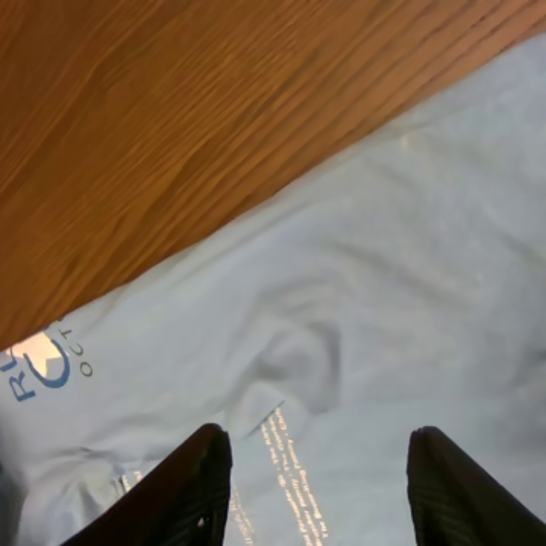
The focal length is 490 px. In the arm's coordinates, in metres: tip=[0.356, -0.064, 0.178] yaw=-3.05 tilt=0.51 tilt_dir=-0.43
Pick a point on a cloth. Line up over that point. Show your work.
Cloth: at (458, 288)
Going straight down, the gripper lands at: (473, 279)
Error right in the picture ≈ -0.008 m
Error up in the picture ≈ -0.006 m
Picture right, in the arm's axes = (cos(yaw), sin(yaw)) = (cos(-3.05), sin(-3.05)) = (-0.996, -0.091)
Picture up, in the arm's axes = (-sin(yaw), cos(yaw)) = (0.091, -0.996)
Move = error right × picture right + error up × picture up = -0.008 × (-0.996, -0.091) + (-0.006) × (0.091, -0.996) = (0.007, 0.007) m
Goal = tip + move = (0.356, -0.064) + (0.007, 0.007) = (0.363, -0.057) m
Distance to move = √(0.007² + 0.007²) = 0.010 m
Lined up already (within 0.02 m)? 0.010 < 0.02, so yes
